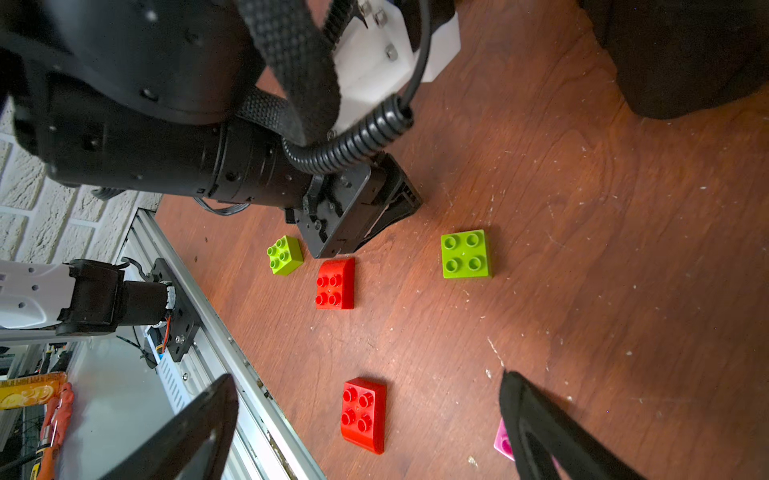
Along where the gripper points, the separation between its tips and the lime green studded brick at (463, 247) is 11 cm.
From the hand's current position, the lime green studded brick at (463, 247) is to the right.
